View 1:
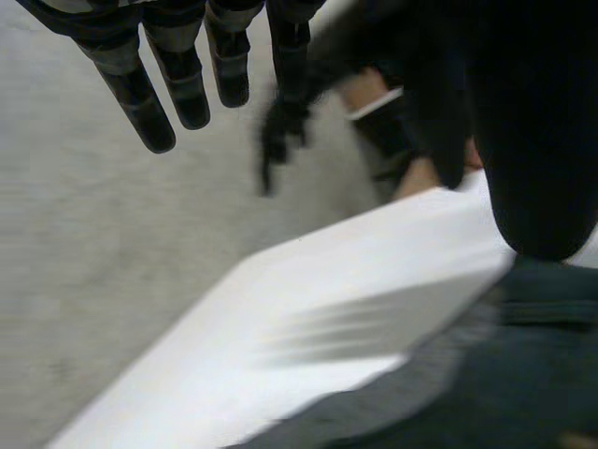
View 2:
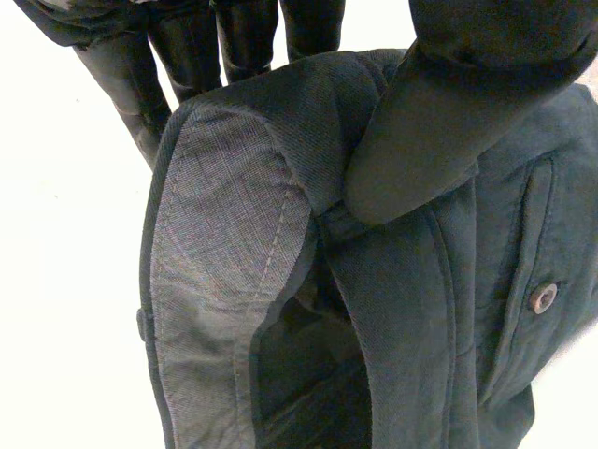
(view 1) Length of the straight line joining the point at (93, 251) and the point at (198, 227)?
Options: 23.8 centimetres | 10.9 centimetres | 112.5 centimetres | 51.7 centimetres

23.8 centimetres

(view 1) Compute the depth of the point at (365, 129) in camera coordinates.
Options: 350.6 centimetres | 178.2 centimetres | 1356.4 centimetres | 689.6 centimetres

178.2 centimetres

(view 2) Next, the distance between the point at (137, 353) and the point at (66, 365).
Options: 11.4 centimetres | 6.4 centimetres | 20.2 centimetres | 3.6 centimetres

11.4 centimetres

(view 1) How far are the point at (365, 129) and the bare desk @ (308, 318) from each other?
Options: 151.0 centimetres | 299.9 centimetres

151.0 centimetres

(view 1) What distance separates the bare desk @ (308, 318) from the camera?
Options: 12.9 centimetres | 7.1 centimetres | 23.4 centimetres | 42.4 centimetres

42.4 centimetres

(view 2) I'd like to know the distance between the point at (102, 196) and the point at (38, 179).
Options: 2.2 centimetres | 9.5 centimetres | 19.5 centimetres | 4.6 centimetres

9.5 centimetres

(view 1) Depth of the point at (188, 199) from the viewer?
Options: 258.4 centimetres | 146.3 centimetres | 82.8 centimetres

82.8 centimetres

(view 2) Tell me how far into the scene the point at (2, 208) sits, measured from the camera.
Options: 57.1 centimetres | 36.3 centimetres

57.1 centimetres

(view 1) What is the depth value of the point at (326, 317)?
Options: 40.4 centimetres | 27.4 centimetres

40.4 centimetres

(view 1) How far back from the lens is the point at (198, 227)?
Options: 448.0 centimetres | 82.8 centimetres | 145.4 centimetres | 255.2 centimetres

82.8 centimetres

